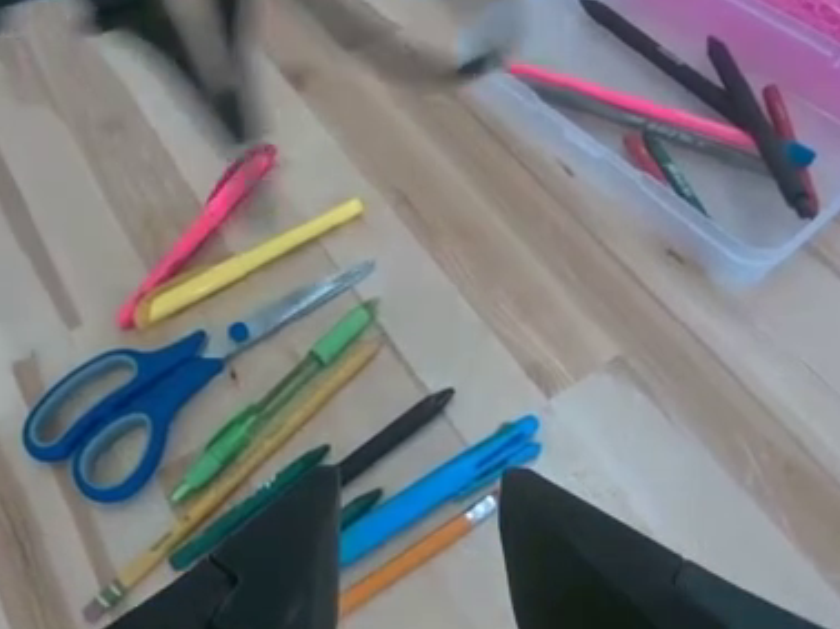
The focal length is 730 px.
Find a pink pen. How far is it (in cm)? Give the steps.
Location: (245, 174)
Endpoints: (118, 322), (270, 145)
Apparent size = sqrt((270 - 118)**2 + (322 - 145)**2) = 233 px
Actual size ~ 13.8 cm
Distance from the camera = focal length * actual size / apparent size = 730 * 13.8 / 233 = 43.2 cm
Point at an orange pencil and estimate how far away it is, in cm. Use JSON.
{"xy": [447, 534], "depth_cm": 31.8}
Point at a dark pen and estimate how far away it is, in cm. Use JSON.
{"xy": [747, 118], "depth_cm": 38.3}
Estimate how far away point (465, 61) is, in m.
0.447
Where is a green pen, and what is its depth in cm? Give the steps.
Location: (241, 432)
Endpoints: (171, 500), (374, 300)
Apparent size = sqrt((374 - 171)**2 + (500 - 300)**2) = 285 px
Actual size ~ 14.1 cm
Distance from the camera = focal length * actual size / apparent size = 730 * 14.1 / 285 = 36.1 cm
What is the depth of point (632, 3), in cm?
44.0
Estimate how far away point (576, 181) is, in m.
0.397
